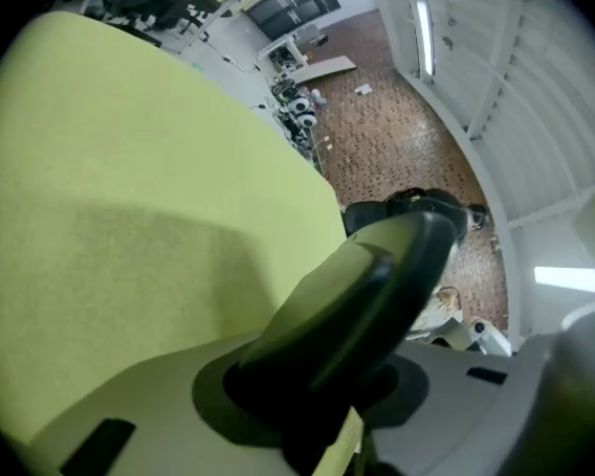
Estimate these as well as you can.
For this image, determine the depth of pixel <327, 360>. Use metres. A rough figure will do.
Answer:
0.1 m
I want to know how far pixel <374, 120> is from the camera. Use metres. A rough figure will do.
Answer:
2.3 m
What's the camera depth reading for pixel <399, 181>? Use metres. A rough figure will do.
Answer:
2.0 m
